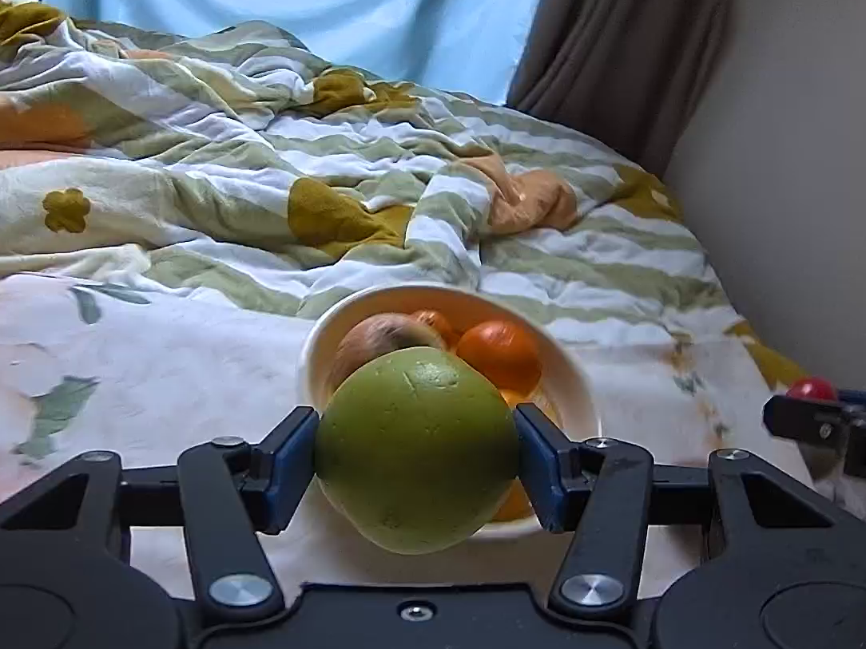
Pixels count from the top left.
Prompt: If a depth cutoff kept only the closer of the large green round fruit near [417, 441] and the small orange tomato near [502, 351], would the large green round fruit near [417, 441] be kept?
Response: yes

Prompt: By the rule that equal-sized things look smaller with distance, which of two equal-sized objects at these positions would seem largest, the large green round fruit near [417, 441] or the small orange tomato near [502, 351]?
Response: the large green round fruit

